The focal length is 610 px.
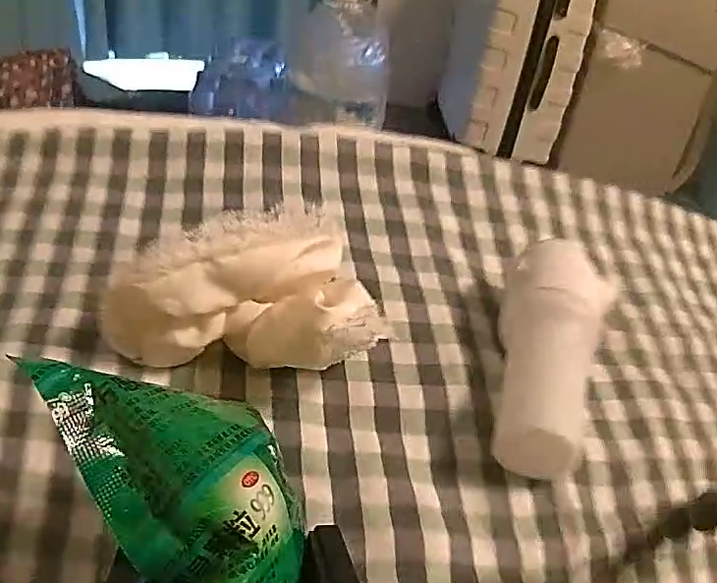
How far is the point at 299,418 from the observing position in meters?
0.173

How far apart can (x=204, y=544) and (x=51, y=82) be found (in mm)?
1468

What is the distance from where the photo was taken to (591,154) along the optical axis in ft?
5.126

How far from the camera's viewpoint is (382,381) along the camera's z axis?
18.9 centimetres

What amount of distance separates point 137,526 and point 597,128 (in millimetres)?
1650

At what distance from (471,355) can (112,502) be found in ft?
0.476

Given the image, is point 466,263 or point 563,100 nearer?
point 466,263

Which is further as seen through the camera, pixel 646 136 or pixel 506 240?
pixel 646 136

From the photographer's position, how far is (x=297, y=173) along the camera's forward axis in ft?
0.836

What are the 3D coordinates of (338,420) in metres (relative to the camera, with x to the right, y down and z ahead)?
(-0.006, 0.038, 0.175)

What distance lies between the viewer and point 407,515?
0.156m

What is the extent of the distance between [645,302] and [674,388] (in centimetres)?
4.8

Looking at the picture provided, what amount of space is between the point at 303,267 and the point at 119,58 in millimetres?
1837

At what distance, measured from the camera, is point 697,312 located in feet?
0.838

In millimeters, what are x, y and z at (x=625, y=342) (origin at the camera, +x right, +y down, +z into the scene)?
(109, 17, 229)

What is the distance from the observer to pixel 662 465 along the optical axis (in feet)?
0.610

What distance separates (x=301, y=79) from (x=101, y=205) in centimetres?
120.3

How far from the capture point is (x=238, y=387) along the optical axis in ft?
0.579

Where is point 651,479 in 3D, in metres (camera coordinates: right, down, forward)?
(0.102, 0.058, 0.181)

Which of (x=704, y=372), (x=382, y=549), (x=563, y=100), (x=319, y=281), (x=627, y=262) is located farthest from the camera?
(x=563, y=100)

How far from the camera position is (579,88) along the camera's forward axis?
144.1 cm

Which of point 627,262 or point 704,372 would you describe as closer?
point 704,372

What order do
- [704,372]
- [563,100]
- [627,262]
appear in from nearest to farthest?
[704,372], [627,262], [563,100]
